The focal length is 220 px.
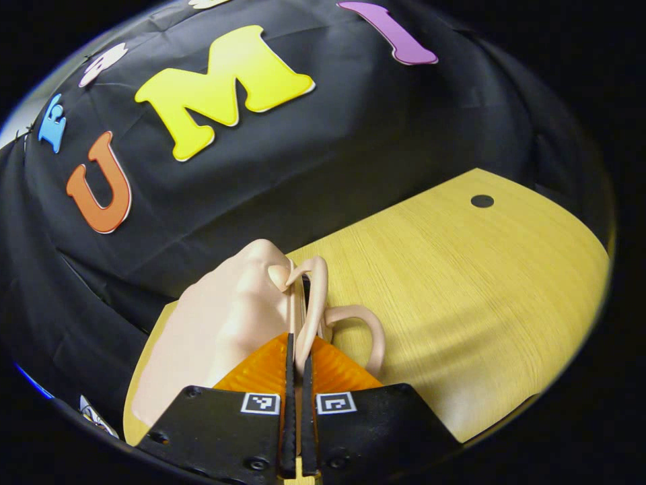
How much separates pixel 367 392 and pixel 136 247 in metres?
0.641

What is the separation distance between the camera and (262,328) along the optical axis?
138 millimetres

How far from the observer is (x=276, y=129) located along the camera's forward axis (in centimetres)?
33.3

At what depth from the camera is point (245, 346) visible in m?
0.118

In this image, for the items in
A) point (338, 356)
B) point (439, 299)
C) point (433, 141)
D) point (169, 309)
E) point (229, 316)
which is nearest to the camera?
point (338, 356)

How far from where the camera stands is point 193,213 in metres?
0.406

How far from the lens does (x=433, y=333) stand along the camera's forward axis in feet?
0.732

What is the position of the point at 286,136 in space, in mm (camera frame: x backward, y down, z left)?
(-343, -221, 61)

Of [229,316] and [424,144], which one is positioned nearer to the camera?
[229,316]

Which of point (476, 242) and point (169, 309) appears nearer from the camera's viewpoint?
point (476, 242)

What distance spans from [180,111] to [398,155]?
0.459 metres

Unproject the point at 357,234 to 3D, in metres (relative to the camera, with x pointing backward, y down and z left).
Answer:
(-0.457, -0.019, -0.076)

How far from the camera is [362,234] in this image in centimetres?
45.1

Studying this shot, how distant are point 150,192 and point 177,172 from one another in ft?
0.328

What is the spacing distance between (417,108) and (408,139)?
0.089 meters

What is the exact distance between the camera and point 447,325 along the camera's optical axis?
0.222 meters

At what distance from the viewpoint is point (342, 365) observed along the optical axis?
0.312ft
